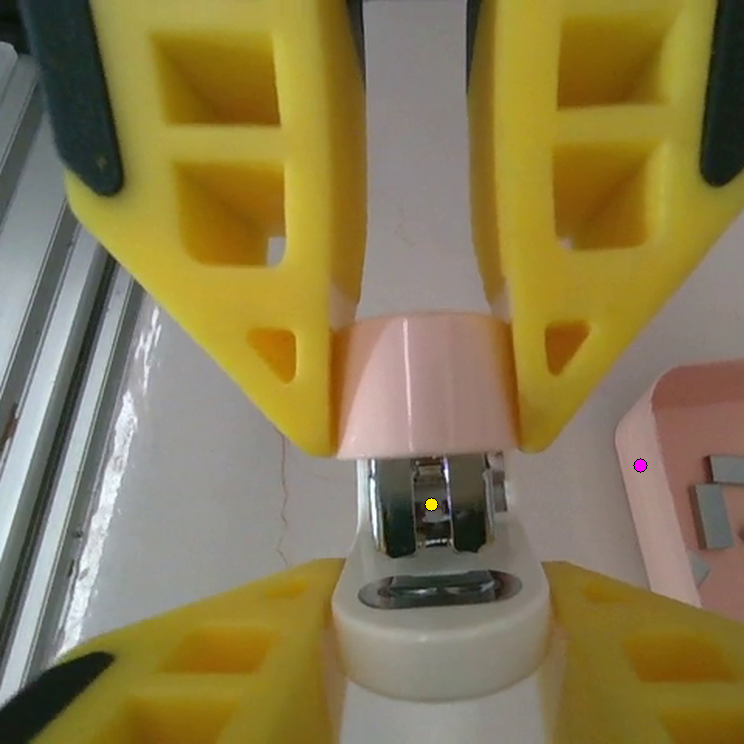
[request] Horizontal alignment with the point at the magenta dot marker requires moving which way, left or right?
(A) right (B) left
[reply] (A) right
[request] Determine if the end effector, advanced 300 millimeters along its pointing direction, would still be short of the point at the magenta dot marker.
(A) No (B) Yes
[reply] (A) No
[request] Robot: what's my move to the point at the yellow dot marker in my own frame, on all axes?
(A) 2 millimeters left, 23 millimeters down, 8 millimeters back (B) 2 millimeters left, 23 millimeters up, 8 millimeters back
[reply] (B) 2 millimeters left, 23 millimeters up, 8 millimeters back
